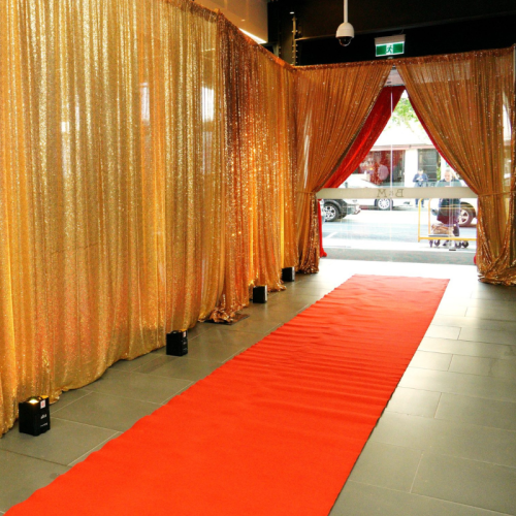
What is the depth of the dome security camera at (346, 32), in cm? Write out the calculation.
Opposite edges: (344, 21), (344, 46)
True size: about 22.4 cm
Size in the image = 46 - 21 = 25 px
Focal length: about 550 px
Distance = focal length * true size / size in the image = 550 * 22.4 / 25 = 492.8 cm
